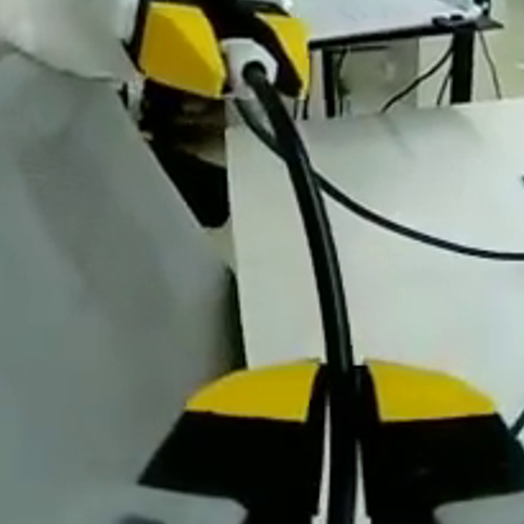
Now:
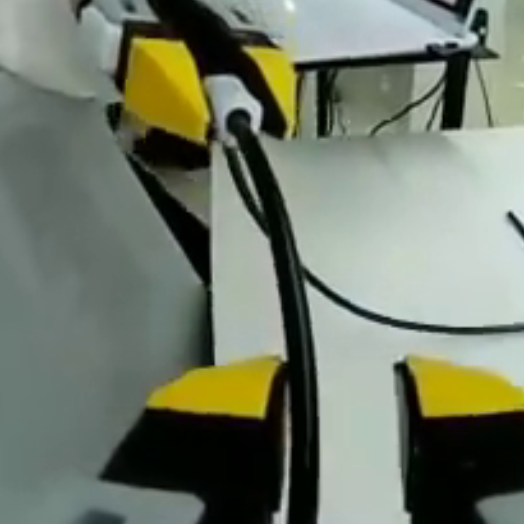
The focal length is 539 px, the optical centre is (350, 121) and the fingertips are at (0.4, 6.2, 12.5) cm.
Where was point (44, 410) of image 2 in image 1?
[73, 396]
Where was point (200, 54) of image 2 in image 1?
[216, 19]
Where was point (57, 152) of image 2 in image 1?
[74, 131]
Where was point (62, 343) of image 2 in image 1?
[88, 326]
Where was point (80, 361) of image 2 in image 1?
[106, 348]
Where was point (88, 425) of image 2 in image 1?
[118, 416]
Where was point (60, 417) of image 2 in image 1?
[89, 404]
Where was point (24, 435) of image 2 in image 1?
[53, 423]
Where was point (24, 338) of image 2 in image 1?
[49, 320]
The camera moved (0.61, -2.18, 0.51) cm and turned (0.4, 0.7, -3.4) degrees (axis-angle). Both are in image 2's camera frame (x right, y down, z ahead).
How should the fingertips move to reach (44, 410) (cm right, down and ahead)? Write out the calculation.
In image 1: (73, 396)
Lens distortion: too large to triangulate
Depth ≈ 21.6 cm
Right of the camera ≈ -15.8 cm
Down from the camera ≈ 14.9 cm
From the fingertips = (right, down, depth) - fingertips = (-15.8, 14.9, 21.6) - (0.4, 6.2, 12.5) = (-16.2, 8.7, 9.1) cm
Would closing now pinch that exact spot? no
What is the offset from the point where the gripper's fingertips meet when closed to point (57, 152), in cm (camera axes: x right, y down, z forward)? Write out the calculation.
In image 1: (74, 131)
Lens distortion: too large to triangulate
Depth ≈ 30.8 cm
Right of the camera ≈ -18.7 cm
Down from the camera ≈ 1.9 cm
From the fingertips = (right, down, depth) - fingertips = (-18.7, 1.9, 30.8) - (0.4, 6.2, 12.5) = (-19.1, -4.3, 18.3) cm
Would closing now pinch that exact spot? no
